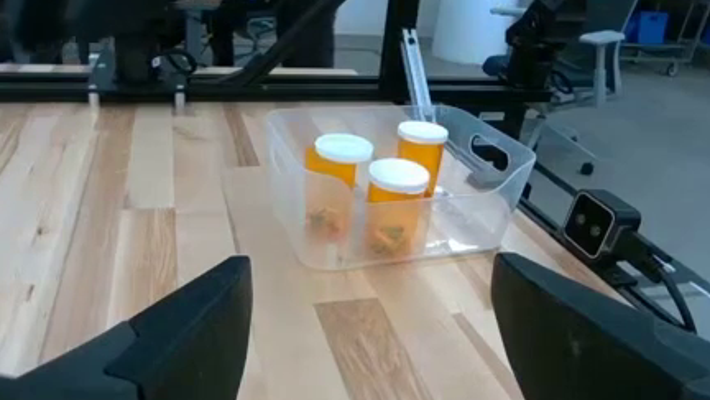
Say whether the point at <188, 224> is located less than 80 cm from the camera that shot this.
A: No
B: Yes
B
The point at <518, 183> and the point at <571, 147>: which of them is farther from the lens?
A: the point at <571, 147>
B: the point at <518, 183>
A
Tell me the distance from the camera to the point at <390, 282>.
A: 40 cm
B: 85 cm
A
